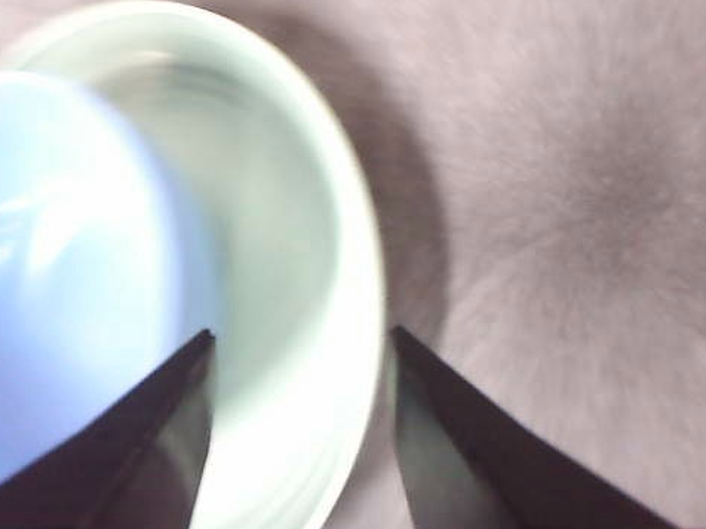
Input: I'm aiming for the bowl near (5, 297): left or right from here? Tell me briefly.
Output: Left, no doubt.
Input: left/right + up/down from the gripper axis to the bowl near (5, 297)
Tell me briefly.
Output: Move the gripper 105 mm left and 50 mm down.
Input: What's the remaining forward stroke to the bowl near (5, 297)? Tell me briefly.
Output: Around 106 mm forward.
